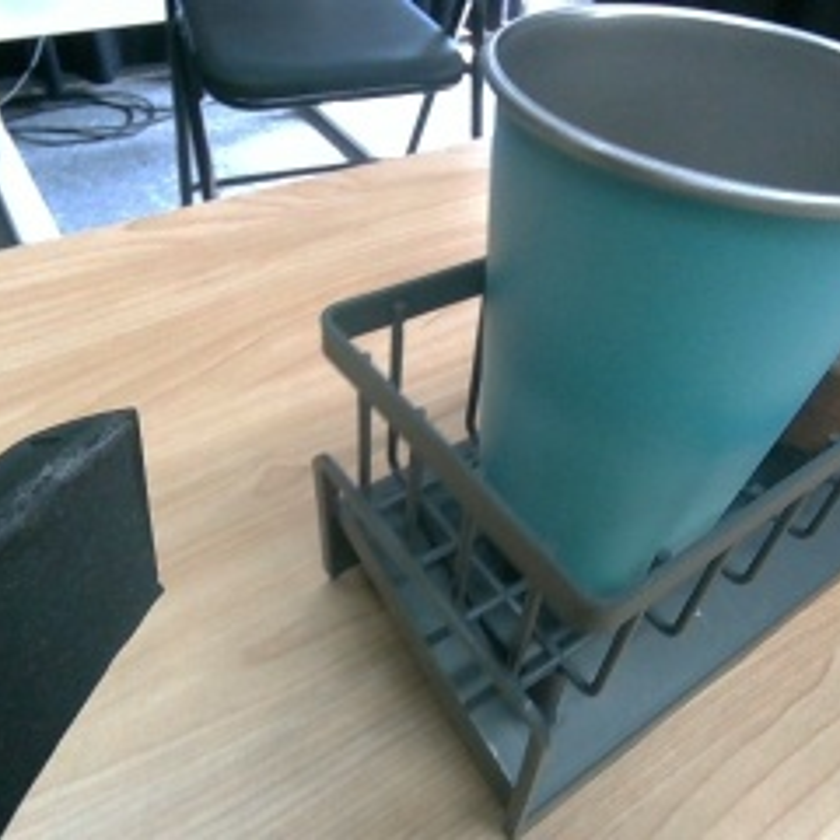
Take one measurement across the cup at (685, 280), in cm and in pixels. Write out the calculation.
Actual size ≈ 7.0 cm
Edges: (495, 131), (812, 379)
Size in the image = sqrt((812 - 495)^2 + (379 - 131)^2) = 402 px
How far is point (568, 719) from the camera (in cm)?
19.4
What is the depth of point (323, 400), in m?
0.294
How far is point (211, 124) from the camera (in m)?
1.750
